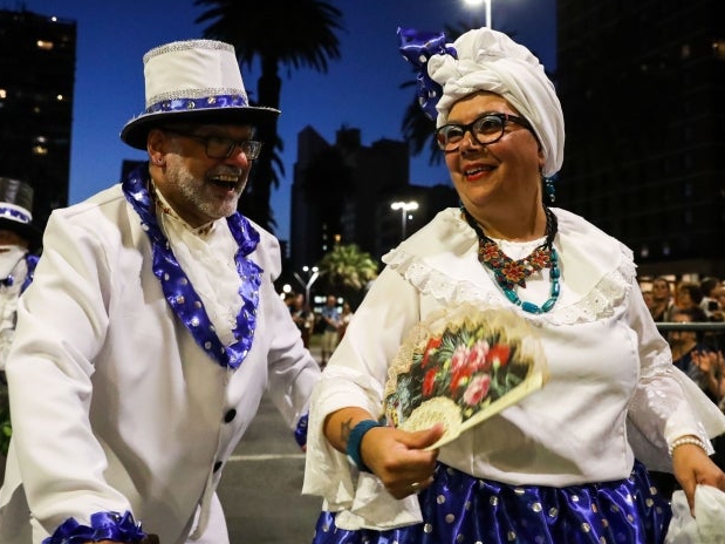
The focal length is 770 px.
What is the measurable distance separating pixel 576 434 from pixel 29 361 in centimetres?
145

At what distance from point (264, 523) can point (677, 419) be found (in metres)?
4.40

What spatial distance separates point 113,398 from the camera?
2343mm

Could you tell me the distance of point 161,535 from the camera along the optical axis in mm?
2441

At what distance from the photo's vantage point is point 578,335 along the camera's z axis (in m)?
2.06

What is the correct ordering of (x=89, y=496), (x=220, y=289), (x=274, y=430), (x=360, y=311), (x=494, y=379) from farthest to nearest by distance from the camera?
1. (x=274, y=430)
2. (x=220, y=289)
3. (x=360, y=311)
4. (x=89, y=496)
5. (x=494, y=379)

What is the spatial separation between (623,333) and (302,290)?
60.5 m

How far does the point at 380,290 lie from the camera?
7.24ft

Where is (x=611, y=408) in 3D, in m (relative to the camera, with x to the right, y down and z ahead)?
(0.68, 0.37, 2.08)

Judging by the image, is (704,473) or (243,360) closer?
(704,473)

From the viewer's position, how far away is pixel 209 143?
8.70 feet

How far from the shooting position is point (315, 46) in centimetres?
3185

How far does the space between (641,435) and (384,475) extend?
3.77 ft

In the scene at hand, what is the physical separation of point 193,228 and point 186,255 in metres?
0.13

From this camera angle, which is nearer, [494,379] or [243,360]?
[494,379]

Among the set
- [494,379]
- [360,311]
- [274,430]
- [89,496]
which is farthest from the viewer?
[274,430]

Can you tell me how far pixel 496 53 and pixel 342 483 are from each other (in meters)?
1.32

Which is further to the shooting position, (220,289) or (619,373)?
(220,289)

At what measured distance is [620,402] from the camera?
6.93 feet

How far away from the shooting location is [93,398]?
2.33 m

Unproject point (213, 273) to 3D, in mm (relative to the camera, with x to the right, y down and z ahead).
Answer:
(-511, 6, 2643)

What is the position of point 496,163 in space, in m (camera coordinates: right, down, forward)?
(0.39, -0.32, 2.23)

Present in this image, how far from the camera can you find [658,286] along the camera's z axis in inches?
378
